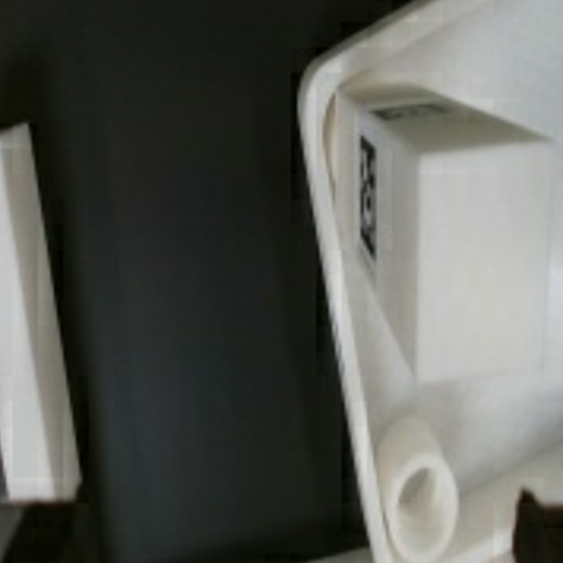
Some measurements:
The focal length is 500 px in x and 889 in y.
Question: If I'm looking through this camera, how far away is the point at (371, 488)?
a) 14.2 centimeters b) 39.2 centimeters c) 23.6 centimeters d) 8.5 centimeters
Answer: c)

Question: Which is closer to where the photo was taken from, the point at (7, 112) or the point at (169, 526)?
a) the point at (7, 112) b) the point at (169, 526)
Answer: a)

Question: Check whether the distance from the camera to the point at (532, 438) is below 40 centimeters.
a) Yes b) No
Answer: a)

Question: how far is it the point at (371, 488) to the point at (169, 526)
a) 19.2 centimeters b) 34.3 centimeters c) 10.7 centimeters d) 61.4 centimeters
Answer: c)

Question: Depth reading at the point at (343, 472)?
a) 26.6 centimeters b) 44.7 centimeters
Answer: a)

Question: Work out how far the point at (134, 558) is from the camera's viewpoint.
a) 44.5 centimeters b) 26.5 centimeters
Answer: b)

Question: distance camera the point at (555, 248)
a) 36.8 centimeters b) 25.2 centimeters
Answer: b)

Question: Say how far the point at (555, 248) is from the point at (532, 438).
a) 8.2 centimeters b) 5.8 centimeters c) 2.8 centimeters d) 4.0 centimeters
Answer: b)

